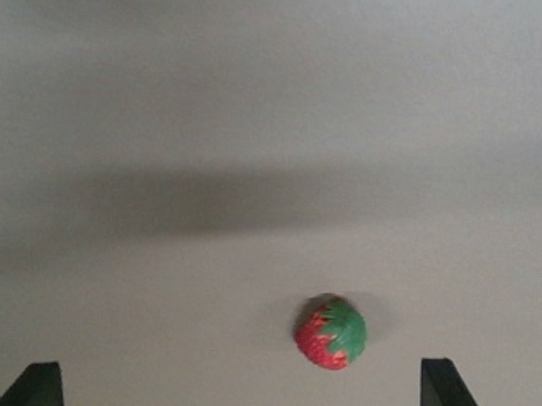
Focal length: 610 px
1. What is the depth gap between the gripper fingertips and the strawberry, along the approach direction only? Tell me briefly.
0.128 metres more.
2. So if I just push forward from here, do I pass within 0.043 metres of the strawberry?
Nope
